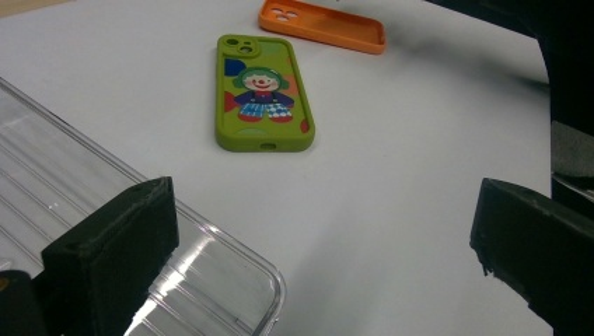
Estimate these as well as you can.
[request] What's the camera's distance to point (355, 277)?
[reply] around 17.8 cm
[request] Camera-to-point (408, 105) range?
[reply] around 30.0 cm
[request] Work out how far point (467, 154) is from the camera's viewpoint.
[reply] around 26.7 cm
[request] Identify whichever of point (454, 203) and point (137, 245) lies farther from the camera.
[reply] point (454, 203)
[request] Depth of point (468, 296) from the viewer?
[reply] around 18.3 cm
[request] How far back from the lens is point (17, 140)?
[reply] around 20.1 cm
